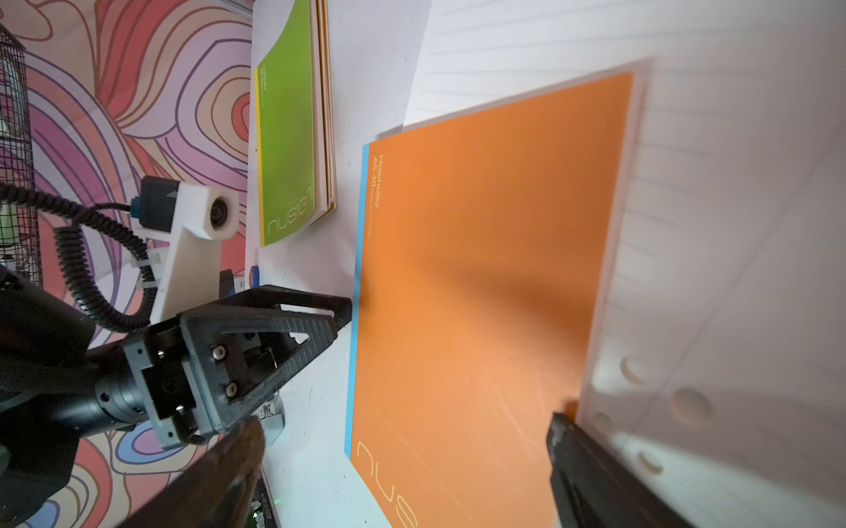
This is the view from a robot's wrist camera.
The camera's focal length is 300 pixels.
Q1. What's nearer the fingertips, the green cover at (283, 72) or the notebook at (495, 189)?
A1. notebook

